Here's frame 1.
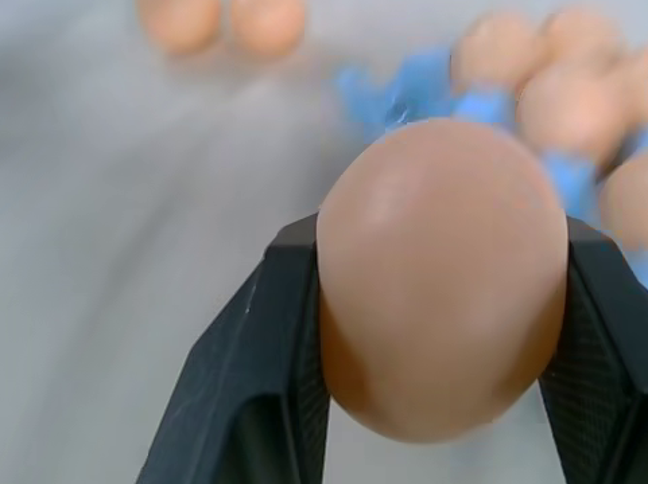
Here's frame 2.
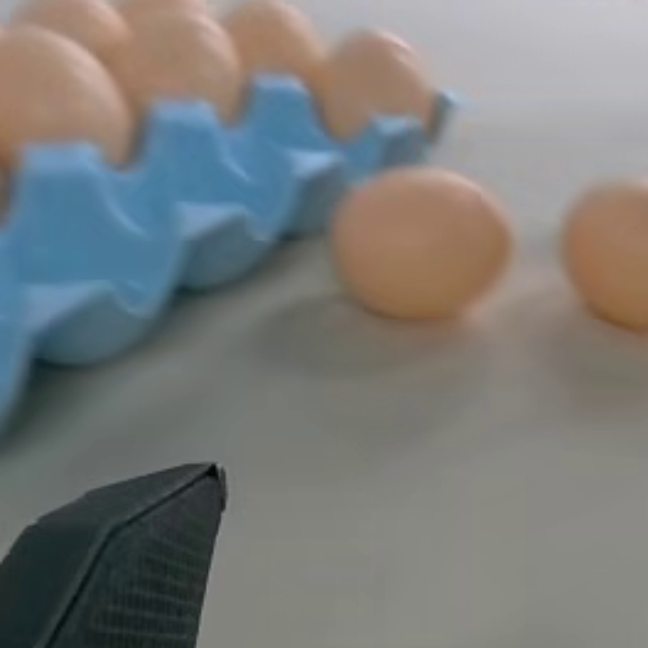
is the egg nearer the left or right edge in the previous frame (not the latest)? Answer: right
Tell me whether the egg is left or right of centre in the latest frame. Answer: right
